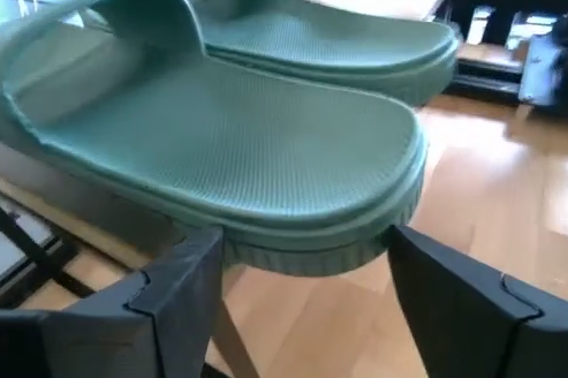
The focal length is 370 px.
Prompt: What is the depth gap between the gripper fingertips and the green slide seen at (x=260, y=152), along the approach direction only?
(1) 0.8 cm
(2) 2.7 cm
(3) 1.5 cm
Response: 2

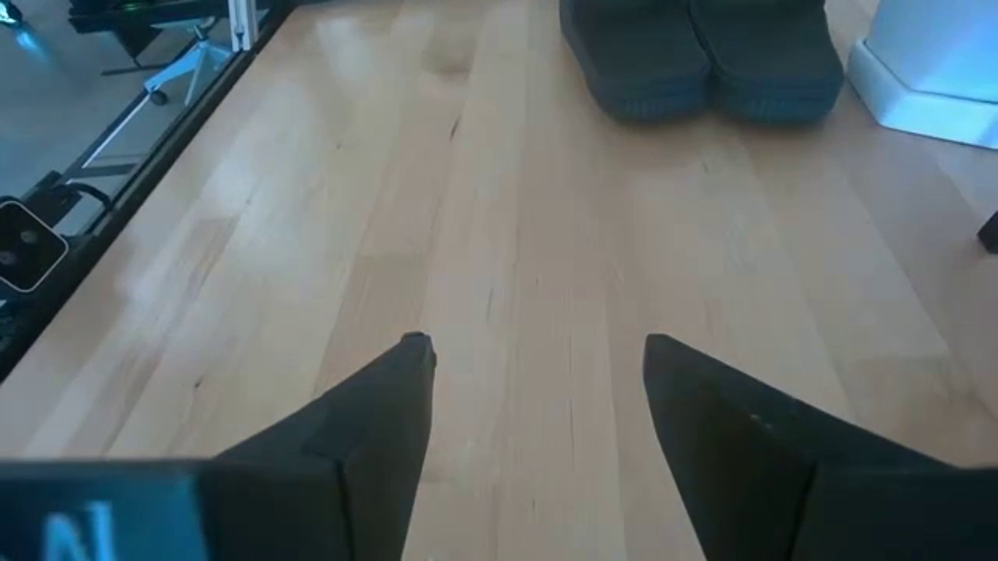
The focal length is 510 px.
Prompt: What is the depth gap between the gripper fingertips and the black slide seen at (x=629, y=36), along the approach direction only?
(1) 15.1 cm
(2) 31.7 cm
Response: 2

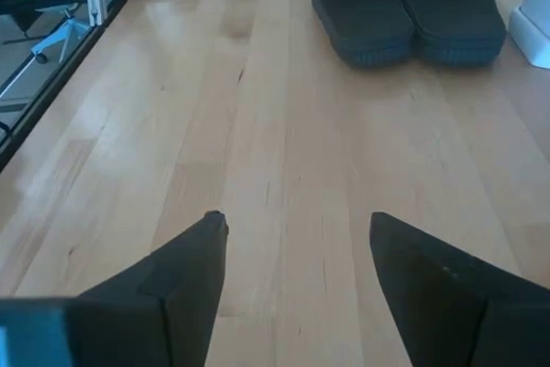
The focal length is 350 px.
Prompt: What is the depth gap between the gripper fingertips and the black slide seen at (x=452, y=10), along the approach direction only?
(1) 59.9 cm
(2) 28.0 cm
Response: 2

